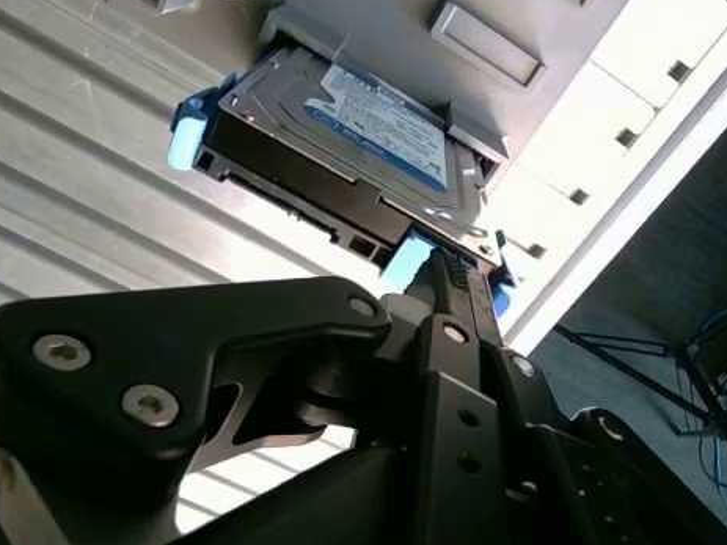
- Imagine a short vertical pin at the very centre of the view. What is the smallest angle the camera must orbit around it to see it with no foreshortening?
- Approx. 63 deg.
